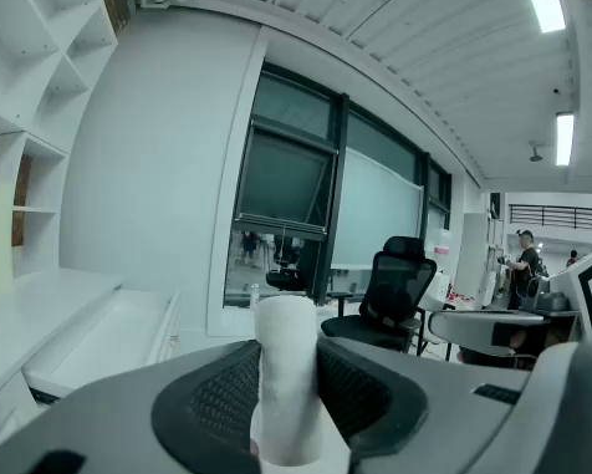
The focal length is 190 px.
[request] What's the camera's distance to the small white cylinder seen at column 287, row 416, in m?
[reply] roughly 0.084 metres
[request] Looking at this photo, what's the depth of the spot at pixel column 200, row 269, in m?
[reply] roughly 0.994 metres
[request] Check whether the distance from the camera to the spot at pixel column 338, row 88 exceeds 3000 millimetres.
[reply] no
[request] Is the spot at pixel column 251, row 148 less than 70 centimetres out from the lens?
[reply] no
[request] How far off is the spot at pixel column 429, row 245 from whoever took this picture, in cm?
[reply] roughly 180.9 centimetres
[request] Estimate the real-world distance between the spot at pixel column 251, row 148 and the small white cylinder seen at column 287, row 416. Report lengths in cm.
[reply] roughly 151.9 centimetres
